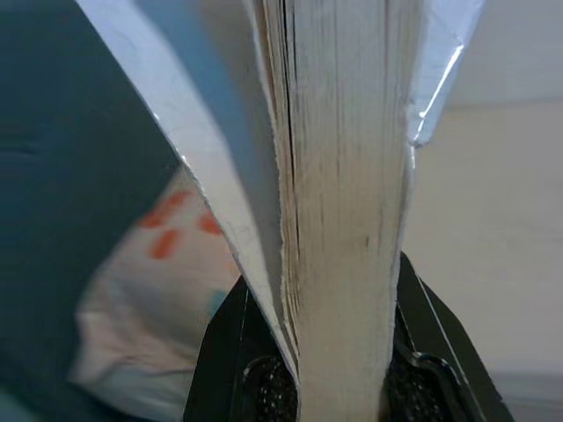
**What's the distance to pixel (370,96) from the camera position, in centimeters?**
5.9

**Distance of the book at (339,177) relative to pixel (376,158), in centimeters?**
0.7

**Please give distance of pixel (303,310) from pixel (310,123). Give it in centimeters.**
3.3

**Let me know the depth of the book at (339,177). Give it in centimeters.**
6.1

